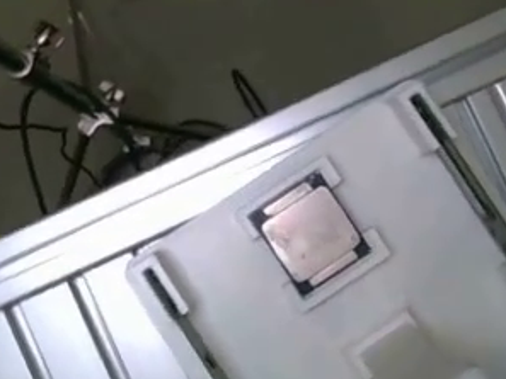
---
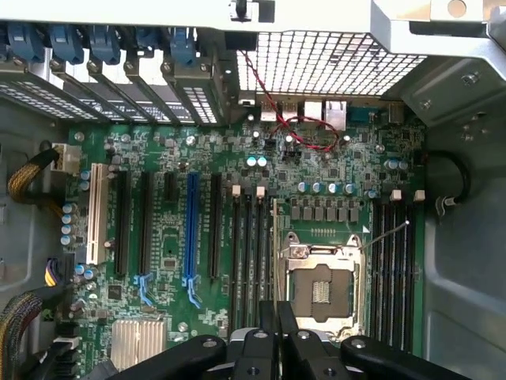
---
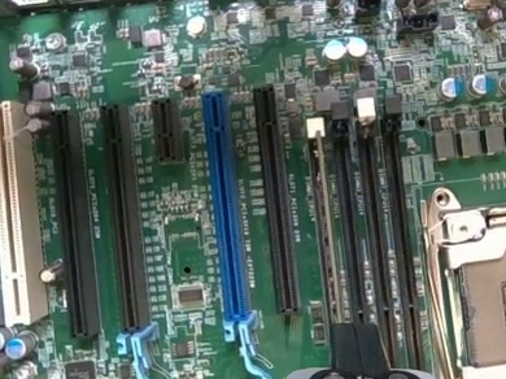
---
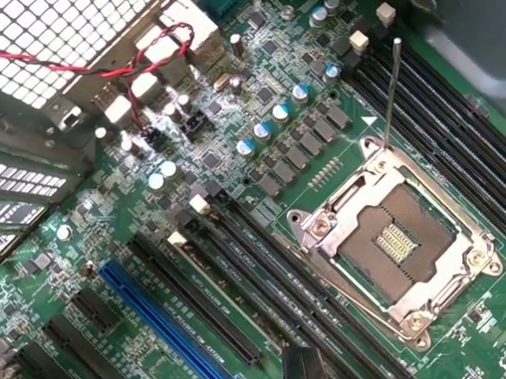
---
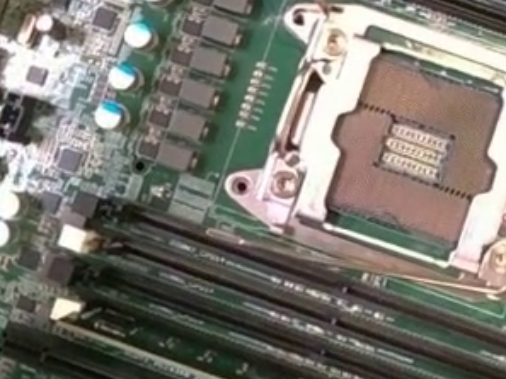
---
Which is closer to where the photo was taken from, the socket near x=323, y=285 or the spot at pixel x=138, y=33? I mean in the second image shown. spot at pixel x=138, y=33
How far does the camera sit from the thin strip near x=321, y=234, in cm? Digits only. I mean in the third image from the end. 21.0
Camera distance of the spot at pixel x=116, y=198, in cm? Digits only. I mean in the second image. 27.5
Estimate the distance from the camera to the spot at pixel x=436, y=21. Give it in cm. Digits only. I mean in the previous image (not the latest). 20.4
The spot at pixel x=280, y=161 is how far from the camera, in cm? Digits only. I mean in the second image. 28.1
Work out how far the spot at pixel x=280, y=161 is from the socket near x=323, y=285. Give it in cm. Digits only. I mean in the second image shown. 11.7
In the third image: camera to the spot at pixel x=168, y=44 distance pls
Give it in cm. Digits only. 21.5
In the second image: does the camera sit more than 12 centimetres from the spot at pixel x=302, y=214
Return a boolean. True
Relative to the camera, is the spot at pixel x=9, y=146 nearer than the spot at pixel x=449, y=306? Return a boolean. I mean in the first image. False
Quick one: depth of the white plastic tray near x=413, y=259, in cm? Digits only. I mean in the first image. 36.9
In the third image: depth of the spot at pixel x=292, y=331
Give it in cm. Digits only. 21.3
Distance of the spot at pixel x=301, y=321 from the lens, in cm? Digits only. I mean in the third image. 21.3
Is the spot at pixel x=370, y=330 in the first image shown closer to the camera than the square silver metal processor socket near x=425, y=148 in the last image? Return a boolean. False
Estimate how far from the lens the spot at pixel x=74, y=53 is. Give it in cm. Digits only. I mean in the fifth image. 21.6
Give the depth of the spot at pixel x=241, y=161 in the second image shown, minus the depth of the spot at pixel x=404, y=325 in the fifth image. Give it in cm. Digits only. 7.3
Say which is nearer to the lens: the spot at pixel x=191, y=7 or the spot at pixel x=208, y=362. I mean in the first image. spot at pixel x=208, y=362
